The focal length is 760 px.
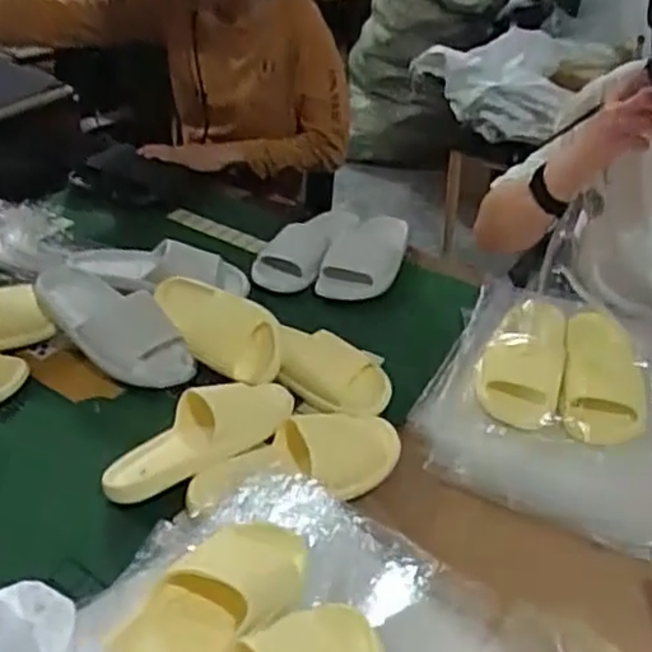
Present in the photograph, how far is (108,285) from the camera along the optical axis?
105.8 centimetres

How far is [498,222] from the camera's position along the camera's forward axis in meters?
1.16

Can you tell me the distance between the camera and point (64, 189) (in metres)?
1.36

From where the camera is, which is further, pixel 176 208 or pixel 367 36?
pixel 367 36

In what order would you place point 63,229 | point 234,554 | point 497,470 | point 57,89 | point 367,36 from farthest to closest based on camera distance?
point 367,36, point 57,89, point 63,229, point 497,470, point 234,554

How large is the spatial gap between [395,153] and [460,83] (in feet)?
1.34

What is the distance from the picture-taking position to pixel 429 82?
224.6cm

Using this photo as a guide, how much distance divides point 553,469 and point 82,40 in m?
1.06

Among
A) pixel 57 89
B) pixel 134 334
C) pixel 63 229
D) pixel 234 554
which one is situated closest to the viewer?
pixel 234 554

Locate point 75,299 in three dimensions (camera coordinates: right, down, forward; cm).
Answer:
(-33.8, -3.5, 103.3)

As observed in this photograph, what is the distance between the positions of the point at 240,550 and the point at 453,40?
7.016 feet

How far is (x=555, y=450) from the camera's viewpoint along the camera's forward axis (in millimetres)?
893

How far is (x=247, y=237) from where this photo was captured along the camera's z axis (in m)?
1.25

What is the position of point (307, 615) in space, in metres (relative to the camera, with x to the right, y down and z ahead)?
(-0.016, 0.250, 0.655)

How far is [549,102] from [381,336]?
3.578ft

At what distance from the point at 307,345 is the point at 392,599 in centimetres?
38.9

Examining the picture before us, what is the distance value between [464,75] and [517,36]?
0.21m

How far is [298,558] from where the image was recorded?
27.53 inches

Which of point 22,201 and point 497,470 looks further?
point 22,201

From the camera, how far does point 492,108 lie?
2.00 metres

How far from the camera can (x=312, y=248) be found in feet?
3.81

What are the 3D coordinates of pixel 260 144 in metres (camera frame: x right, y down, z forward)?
(-0.123, -0.340, 1.438)
